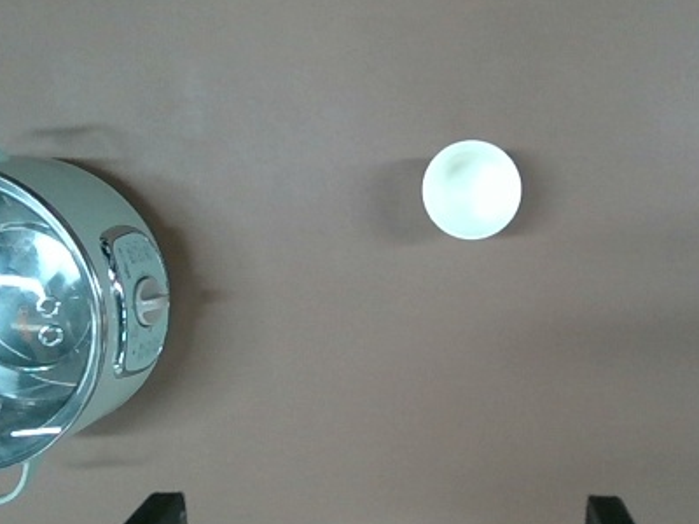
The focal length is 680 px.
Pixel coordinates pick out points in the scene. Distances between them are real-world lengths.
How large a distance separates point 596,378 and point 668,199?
0.17 metres

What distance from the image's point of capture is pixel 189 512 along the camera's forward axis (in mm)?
680

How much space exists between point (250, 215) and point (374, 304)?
140 mm

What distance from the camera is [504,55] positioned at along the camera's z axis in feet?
1.93

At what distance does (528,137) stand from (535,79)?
50 mm

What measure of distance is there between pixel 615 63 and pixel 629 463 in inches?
14.50

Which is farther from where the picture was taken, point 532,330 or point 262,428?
point 262,428

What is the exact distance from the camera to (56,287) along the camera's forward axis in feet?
1.97

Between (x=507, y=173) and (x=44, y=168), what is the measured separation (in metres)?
0.38

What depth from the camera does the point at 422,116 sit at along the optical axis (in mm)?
604

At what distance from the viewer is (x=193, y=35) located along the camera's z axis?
2.054 feet

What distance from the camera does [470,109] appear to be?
59.6cm

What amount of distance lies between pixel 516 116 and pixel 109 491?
532mm

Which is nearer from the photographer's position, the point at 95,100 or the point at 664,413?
the point at 664,413

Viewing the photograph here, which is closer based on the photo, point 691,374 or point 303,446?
point 691,374

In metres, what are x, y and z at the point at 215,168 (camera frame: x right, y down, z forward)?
(-0.120, -0.085, 0.637)

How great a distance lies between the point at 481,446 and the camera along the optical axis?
0.63m

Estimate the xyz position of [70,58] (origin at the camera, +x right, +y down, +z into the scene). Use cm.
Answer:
(-24.9, -18.4, 64.5)

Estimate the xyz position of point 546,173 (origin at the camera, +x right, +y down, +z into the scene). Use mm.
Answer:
(176, -79, 593)

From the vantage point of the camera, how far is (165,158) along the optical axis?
643 mm

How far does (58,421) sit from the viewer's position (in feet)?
1.80
